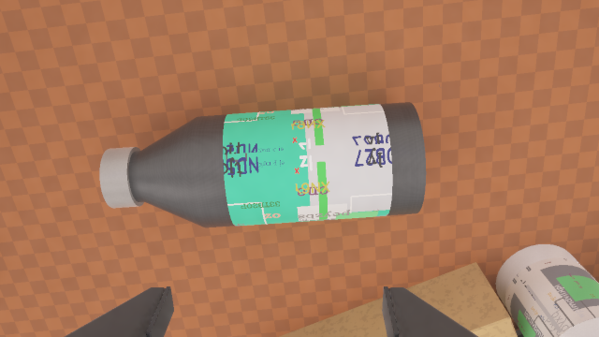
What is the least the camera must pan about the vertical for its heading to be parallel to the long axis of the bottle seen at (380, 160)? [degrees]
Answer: 89
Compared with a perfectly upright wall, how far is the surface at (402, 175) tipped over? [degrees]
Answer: 83
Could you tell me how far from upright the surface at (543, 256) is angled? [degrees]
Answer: 1
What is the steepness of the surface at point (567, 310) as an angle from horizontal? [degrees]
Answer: 90
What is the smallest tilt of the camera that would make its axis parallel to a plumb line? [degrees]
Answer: 24
